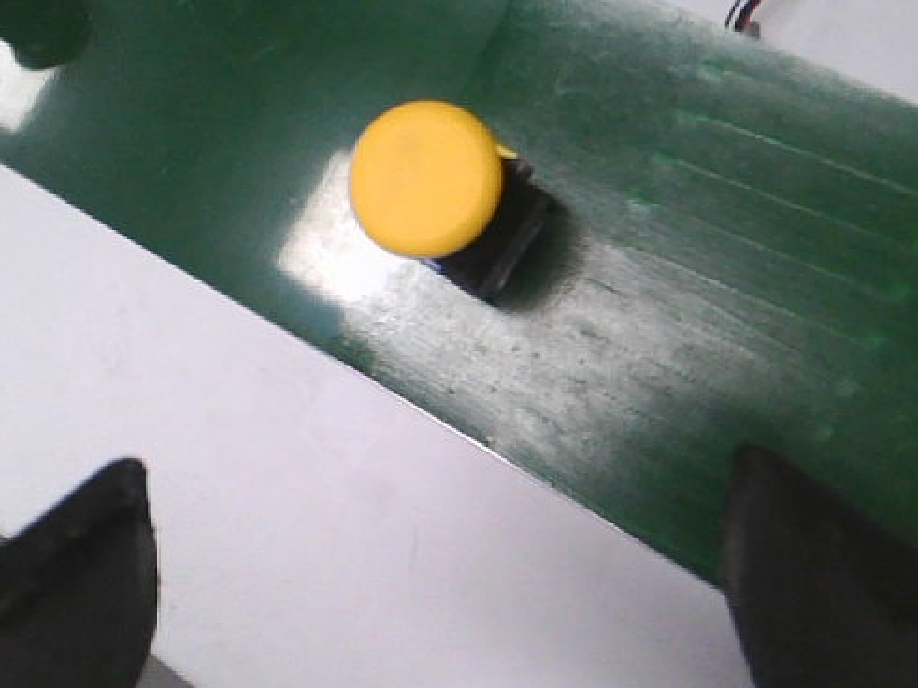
Q: For the hand to aim right at the yellow button @ 427,172, up or down according to its camera?
A: Up
Q: By how much should the gripper move forward to bring its tips level with the yellow button @ 427,172? No need to be exact.
A: Approx. 11 centimeters
